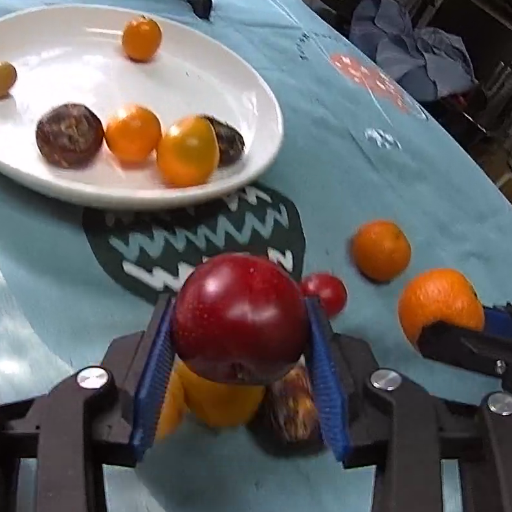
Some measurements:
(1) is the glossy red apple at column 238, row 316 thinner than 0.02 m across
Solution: no
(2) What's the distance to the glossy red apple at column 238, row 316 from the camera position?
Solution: 0.099 m
